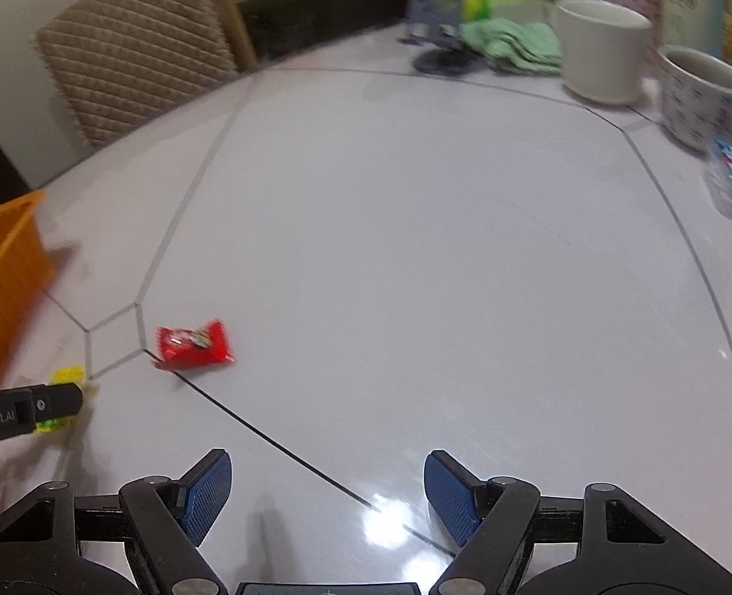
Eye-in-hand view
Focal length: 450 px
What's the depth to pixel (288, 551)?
About 16.9 centimeters from the camera.
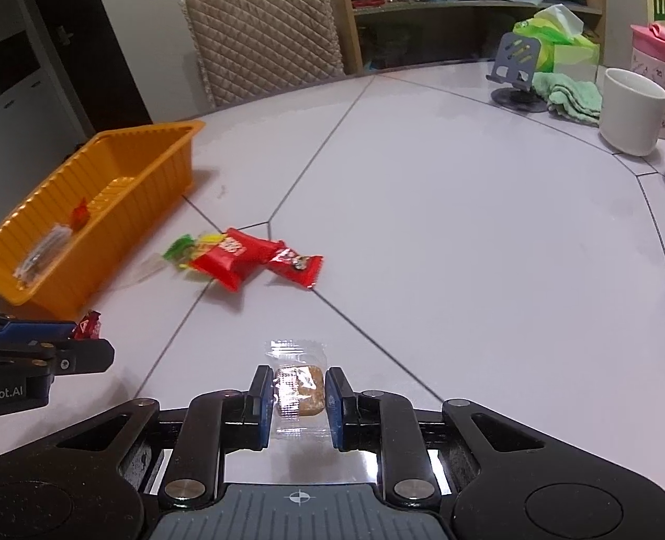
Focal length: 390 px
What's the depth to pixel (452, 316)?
About 25.4 centimeters from the camera.
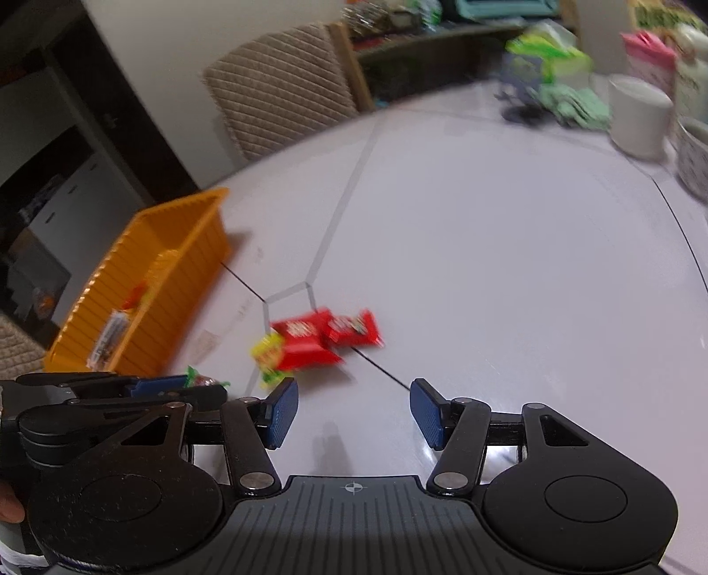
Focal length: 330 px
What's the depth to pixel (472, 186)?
About 30.8 centimeters from the camera.
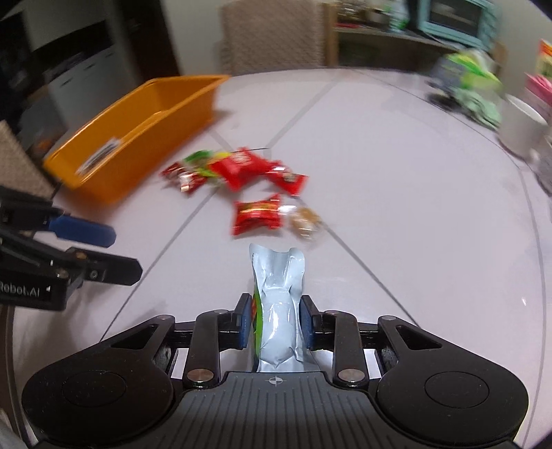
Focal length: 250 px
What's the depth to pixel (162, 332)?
About 7.6 centimeters from the camera.
